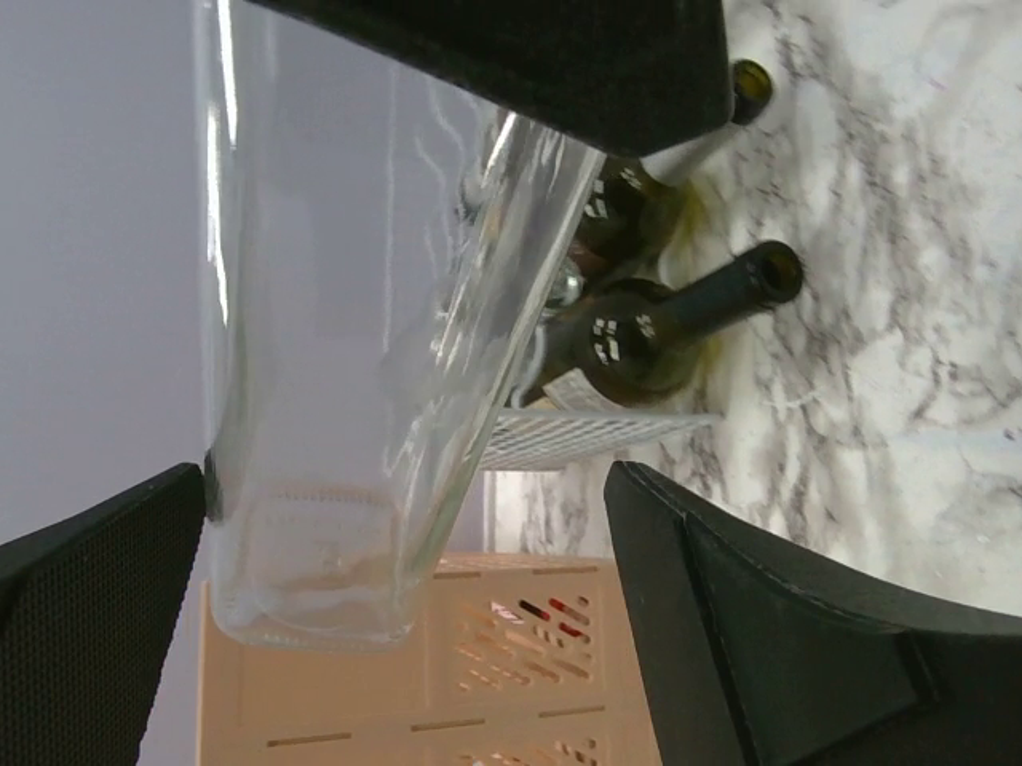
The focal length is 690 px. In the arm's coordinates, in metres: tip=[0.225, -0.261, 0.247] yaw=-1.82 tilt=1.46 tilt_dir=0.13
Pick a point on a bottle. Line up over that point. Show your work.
Bottle: pixel (625, 339)
Spot straight below the gripper: (406, 478)
Error right in the image: about -0.156 m, after correcting for the viewing angle (in raw pixels, the point is right of the landing spot)
Error up in the image: about 0.109 m
Image right, in the arm's axes = (cos(yaw), sin(yaw)) = (cos(-1.82), sin(-1.82)) = (-0.247, -0.969)
Image up, in the arm's axes = (-sin(yaw), cos(yaw)) = (0.969, -0.247)
Move = error right * image right + error up * image up = -0.156 * (-0.247, -0.969) + 0.109 * (0.969, -0.247) = (0.144, 0.124) m
Goal = tip + move = (0.225, -0.261) + (0.144, 0.124) = (0.369, -0.137) m
Length of the move = sqrt(0.144^2 + 0.124^2) = 0.190 m
Lined up to begin with (within 0.02 m)? 0.190 >= 0.02, so no
